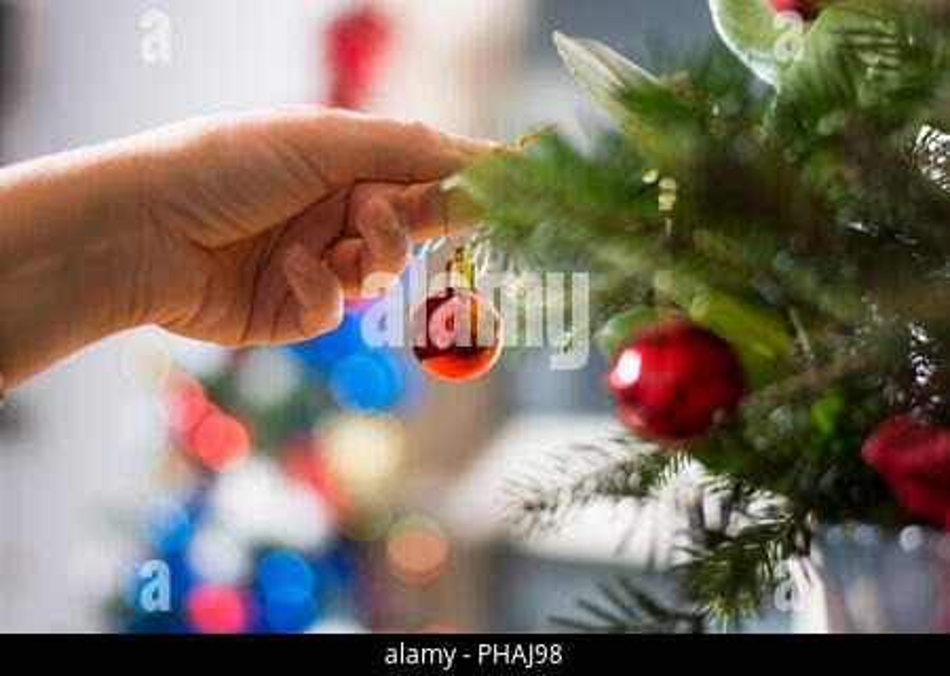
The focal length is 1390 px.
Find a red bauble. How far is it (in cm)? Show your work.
Pixel: (674, 379)
Endpoints: (611, 391), (739, 366)
Apparent size = √((739 - 611)² + (391 - 366)²) = 130 px
Actual size ≈ 3.9 cm
Distance = focal length · actual size / apparent size = 1390 · 3.9 / 130 = 41.7 cm
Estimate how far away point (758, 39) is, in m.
0.455
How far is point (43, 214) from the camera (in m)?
0.563
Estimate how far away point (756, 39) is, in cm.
45.5
